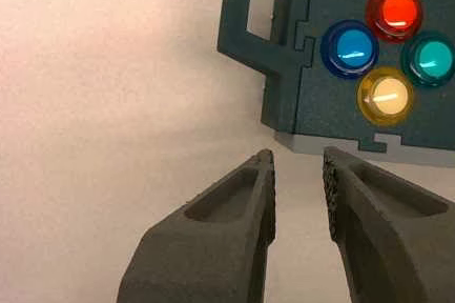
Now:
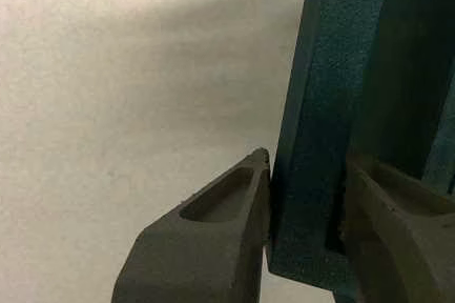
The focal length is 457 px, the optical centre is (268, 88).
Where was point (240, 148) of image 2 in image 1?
[208, 70]
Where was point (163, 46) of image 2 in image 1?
[161, 3]
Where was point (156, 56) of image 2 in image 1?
[156, 8]
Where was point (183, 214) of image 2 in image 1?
on the gripper
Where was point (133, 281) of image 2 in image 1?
on the gripper
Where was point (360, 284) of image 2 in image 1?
on the gripper
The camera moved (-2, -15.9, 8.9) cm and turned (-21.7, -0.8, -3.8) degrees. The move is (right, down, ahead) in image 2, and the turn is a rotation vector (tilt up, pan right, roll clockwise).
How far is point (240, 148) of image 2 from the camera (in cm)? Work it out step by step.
Match in image 1: (208, 70)
Lens distortion: small
Corrected for the turn = (208, 70) rotated by (21.7, 0.8, 3.8) degrees = (217, -119)
Disparity in y = -119 - 148 = -267 px
Pixels from centre = -119 - 88 = -207 px
Depth = (focal length * move down - pixels from centre * move ahead) / disparity = (457 * (-15.9) - (-207) * 8.9) / (-267) = (-7266.3 - (-1842.3)) / (-267) = -5424 / (-267) = 20.3 cm
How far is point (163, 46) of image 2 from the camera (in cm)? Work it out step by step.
Match in image 1: (161, 3)
Lens distortion: small
Corrected for the turn = (161, 3) rotated by (21.7, 0.8, 3.8) degrees = (164, -208)
Disparity in y = -208 - 46 = -254 px
Pixels from centre = -208 - 88 = -296 px
Depth = (focal length * move down - pixels from centre * move ahead) / disparity = (457 * (-15.9) - (-296) * 8.9) / (-254) = (-7266.3 - (-2634.4)) / (-254) = -4631.9 / (-254) = 18.2 cm
